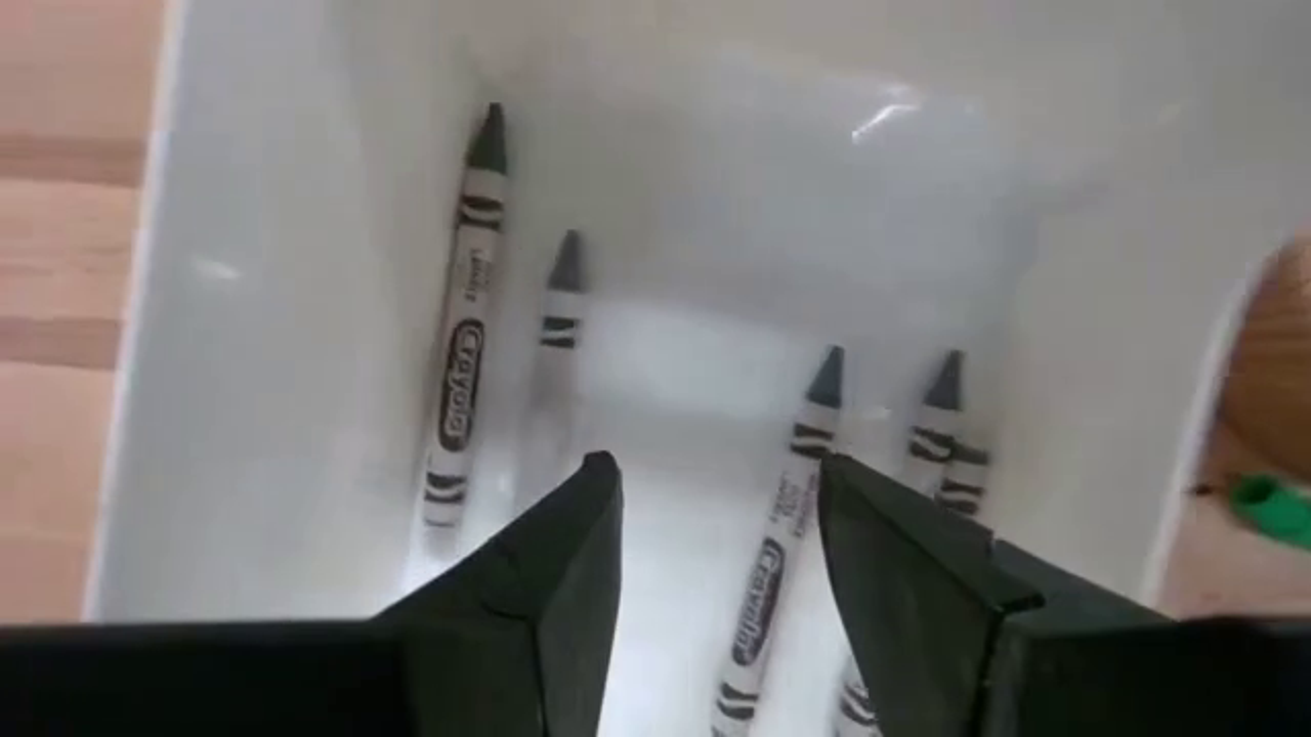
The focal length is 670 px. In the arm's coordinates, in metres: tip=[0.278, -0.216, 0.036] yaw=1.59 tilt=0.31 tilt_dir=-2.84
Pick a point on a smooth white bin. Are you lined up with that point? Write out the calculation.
Smooth white bin: at (244, 308)
Where the gripper would land: (731, 439)
Offset right in the picture ≈ -0.064 m
Offset up in the picture ≈ 0.027 m
Picture right, in the arm's axes = (cos(yaw), sin(yaw)) = (cos(1.59), sin(1.59)) = (-0.019, 1.000)
Picture up, in the arm's axes = (-sin(yaw), cos(yaw)) = (-1.000, -0.019)
Move = offset right × picture right + offset up × picture up = -0.064 × (-0.019, 1.000) + 0.027 × (-1.000, -0.019) = (-0.026, -0.065) m
Target = tip + move = (0.278, -0.216) + (-0.026, -0.065) = (0.252, -0.281) m
Length of the move = √((-0.026)² + (-0.065)²) = 0.070 m
Lined up (within 0.02 m)? 0.070 ≥ 0.02, so no
